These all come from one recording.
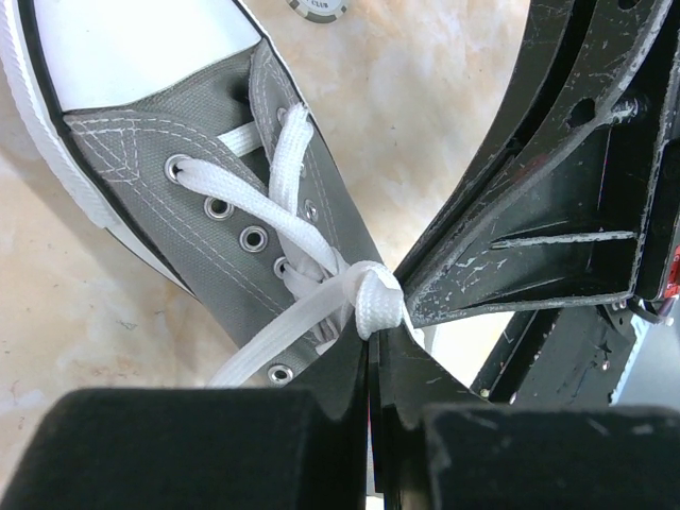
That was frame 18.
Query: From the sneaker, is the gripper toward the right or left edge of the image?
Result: right
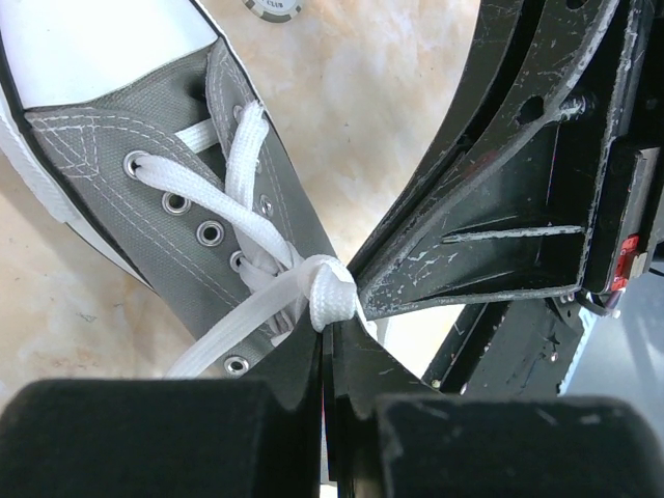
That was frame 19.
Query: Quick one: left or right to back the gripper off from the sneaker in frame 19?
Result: right
